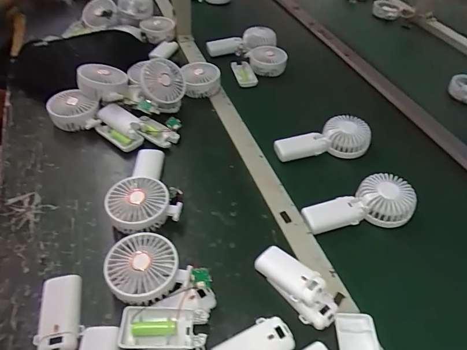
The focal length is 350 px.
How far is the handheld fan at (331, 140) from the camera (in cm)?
66.8
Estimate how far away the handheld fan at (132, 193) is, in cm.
54.3
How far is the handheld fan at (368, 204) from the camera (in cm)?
55.9
